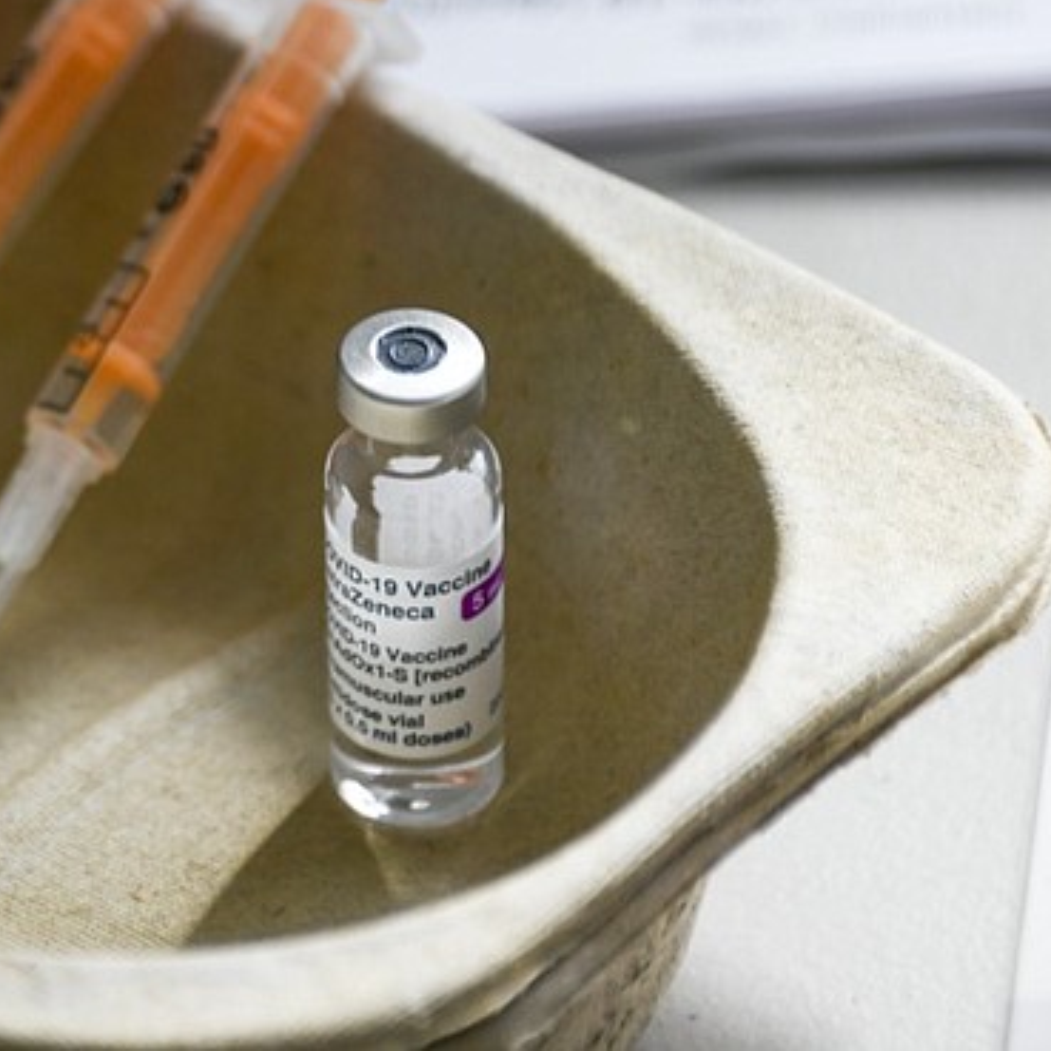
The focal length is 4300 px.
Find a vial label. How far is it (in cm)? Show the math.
Pixel: (414, 650)
Edge pixels: (411, 568), (420, 759)
Size in pixels = √((420 - 411)² + (759 - 568)²) = 191 px
Physical size ≈ 2.0 cm
Depth = focal length · physical size / size in pixels = 4300 · 2.0 / 191 = 45.0 cm
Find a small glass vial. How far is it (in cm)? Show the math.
Pixel: (414, 573)
Edge pixels: (408, 311), (414, 824)
Size in pixels = √((414 - 408)² + (824 - 311)²) = 513 px
Physical size ≈ 5.3 cm
Depth = focal length · physical size / size in pixels = 4300 · 5.3 / 513 = 44.4 cm
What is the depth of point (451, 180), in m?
0.46
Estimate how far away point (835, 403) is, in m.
0.43
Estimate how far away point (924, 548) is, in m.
0.42
